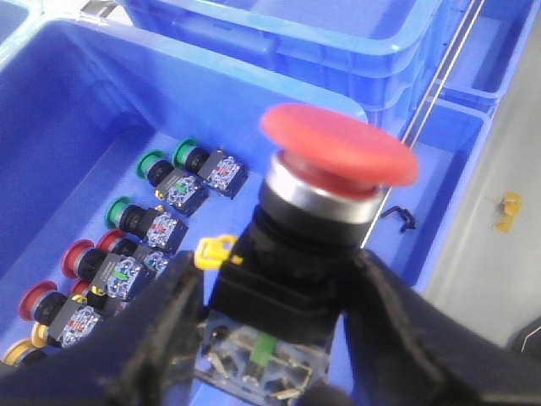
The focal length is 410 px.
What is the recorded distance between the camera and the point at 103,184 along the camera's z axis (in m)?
0.480

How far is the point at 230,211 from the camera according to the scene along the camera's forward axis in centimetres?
43.6

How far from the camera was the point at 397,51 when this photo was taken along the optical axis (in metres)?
0.293

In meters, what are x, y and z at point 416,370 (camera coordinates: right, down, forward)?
(0.024, 0.031, 0.070)

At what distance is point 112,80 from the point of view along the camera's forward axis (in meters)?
0.439

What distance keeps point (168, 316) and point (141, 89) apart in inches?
14.80

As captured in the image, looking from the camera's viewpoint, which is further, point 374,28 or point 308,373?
point 374,28

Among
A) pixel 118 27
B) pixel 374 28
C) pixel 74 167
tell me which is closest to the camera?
pixel 118 27

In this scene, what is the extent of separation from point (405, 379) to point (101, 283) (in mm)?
340

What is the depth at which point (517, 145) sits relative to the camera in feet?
3.966

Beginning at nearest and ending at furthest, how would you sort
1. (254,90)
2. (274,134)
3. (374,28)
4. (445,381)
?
(445,381), (274,134), (254,90), (374,28)

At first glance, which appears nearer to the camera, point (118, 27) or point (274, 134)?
point (274, 134)

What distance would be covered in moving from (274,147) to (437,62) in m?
0.219

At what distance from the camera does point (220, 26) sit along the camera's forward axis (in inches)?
14.14

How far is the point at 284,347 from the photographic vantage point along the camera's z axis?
0.099 meters

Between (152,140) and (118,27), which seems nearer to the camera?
(118,27)

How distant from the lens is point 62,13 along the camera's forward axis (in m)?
0.384

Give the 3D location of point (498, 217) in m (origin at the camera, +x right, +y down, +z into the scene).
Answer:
(0.606, 0.089, 1.116)

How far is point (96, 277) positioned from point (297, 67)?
0.835ft

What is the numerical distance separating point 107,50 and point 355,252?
0.359 m

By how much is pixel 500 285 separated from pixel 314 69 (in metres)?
0.940

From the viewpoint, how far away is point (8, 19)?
0.437 meters

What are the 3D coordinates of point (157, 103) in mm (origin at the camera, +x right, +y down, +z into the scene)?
(-117, -83, 430)
